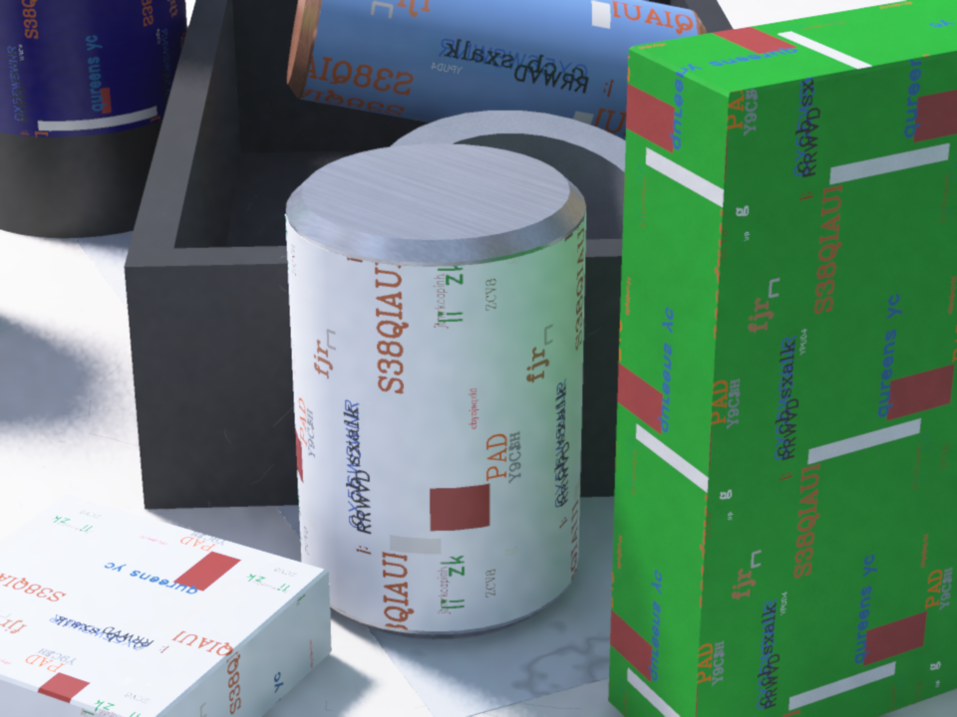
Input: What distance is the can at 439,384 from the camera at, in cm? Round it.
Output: 48
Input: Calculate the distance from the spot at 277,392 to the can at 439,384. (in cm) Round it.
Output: 9
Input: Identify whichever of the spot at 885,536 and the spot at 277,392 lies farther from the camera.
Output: spot at 277,392
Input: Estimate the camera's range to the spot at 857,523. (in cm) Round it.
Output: 46
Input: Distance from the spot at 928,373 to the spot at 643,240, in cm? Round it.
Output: 7
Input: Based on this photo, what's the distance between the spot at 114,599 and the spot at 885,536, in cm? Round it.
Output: 18
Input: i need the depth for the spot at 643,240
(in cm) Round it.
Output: 43
